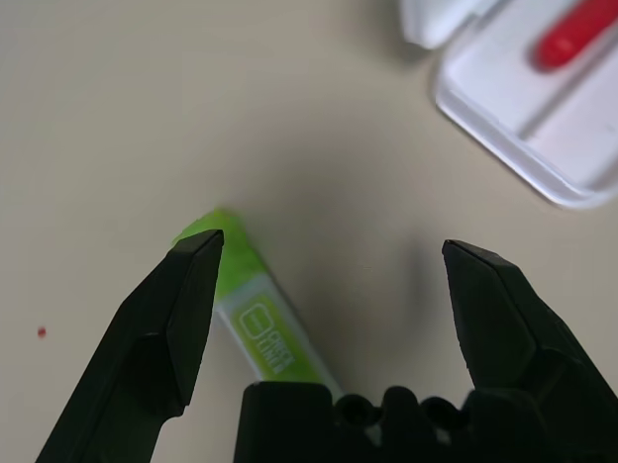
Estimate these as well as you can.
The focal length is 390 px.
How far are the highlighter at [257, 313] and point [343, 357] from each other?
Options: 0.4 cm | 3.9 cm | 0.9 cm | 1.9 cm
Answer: 3.9 cm
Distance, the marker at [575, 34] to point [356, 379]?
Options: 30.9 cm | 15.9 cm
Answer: 15.9 cm
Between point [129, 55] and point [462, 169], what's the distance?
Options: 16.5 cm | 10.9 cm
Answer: 16.5 cm
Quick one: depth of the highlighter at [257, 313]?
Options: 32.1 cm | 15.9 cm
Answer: 15.9 cm
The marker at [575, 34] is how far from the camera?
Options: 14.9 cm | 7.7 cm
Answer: 14.9 cm
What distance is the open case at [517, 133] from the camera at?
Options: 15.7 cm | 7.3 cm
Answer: 15.7 cm
